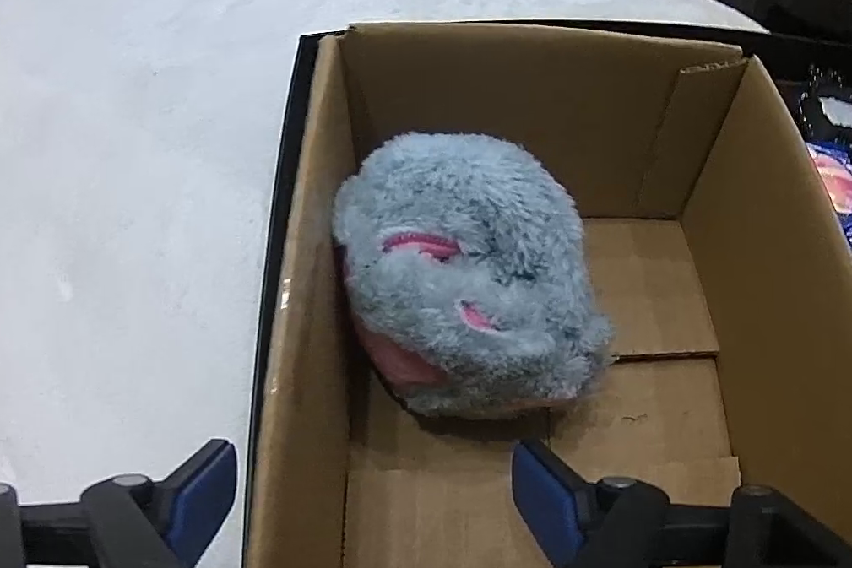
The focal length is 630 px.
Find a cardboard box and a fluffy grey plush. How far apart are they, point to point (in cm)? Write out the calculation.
Cardboard box: at (747, 372), depth ≈ 19.4 cm
Fluffy grey plush: at (457, 235), depth ≈ 17.4 cm
Difference across the image ≈ 11.8 cm
Depth difference = 19.4 − 17.4 = 2.0 cm
Straight-line distance = √(difference across the image² + depth difference²) = √(11.8² + 2.0²) = 12.0 cm
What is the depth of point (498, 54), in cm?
19.6
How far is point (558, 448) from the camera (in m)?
0.21
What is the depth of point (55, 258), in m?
0.29
